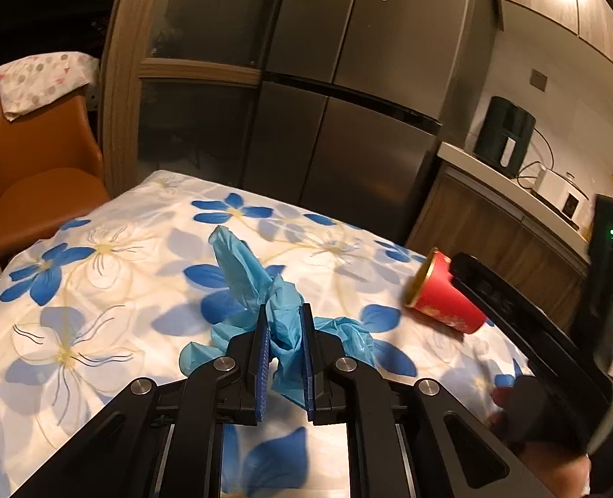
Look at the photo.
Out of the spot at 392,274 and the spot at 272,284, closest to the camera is the spot at 272,284.
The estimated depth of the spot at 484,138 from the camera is 85 centimetres.
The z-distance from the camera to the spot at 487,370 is 21 centimetres.
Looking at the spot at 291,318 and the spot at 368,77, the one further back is the spot at 368,77.
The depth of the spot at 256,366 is 7 centimetres.
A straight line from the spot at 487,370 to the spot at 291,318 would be 24 centimetres long.
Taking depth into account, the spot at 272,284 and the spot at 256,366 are 6 centimetres apart.
